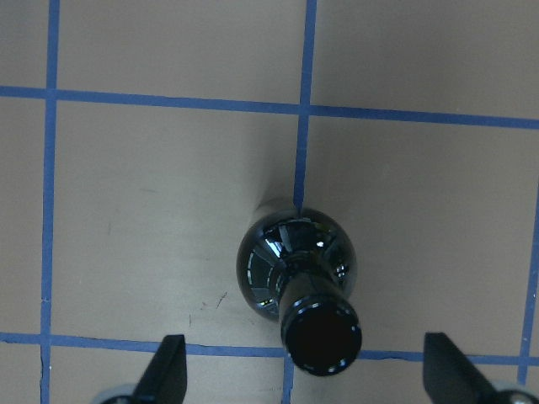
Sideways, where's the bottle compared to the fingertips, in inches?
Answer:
left: 0.2
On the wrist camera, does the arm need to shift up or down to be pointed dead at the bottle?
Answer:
up
